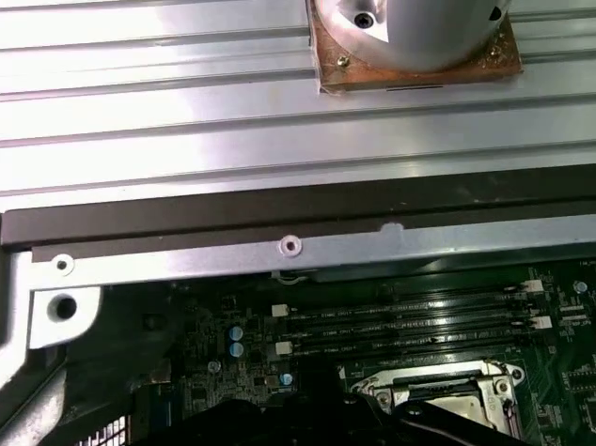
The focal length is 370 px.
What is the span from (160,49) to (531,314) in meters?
0.320

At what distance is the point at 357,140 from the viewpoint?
10.93 inches

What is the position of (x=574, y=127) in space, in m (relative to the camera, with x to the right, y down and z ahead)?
(0.212, -0.073, 0.284)

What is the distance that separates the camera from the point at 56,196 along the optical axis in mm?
259

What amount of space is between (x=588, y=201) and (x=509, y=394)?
6.65 inches

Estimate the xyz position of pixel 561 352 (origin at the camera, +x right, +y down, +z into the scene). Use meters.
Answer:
(0.159, 0.078, 0.222)

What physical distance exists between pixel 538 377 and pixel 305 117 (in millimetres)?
228

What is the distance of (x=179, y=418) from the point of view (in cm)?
20.6

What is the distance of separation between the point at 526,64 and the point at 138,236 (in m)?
0.333

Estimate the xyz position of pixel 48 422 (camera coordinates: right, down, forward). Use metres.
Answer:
(-0.060, 0.048, 0.088)

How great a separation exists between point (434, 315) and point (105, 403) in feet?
0.582

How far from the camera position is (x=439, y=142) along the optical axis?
27.9 cm

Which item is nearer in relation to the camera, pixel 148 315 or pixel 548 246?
pixel 548 246

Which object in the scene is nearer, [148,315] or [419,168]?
[148,315]

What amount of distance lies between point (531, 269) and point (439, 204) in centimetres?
19.1

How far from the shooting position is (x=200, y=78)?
28.7 cm

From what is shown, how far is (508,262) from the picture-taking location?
228 mm

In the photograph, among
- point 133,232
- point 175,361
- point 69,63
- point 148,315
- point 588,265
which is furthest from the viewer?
point 69,63

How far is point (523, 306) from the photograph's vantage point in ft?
0.716

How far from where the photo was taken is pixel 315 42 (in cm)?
28.8

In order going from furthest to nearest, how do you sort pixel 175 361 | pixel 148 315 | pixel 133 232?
pixel 175 361 > pixel 148 315 > pixel 133 232

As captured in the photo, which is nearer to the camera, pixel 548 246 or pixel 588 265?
pixel 548 246

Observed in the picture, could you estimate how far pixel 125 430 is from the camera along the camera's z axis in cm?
17.3
